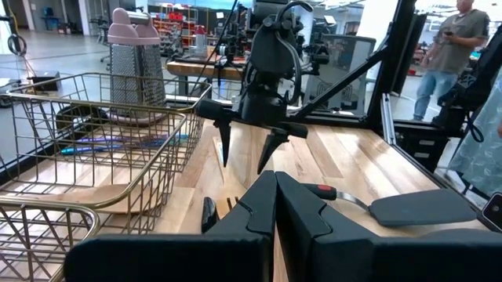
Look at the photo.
the handle at 323,191 left or right of hand:
Right
Gripper-view vertical move to the handle at 323,191:
Down
axial distance tip to the handle at 323,191:
24.9 centimeters
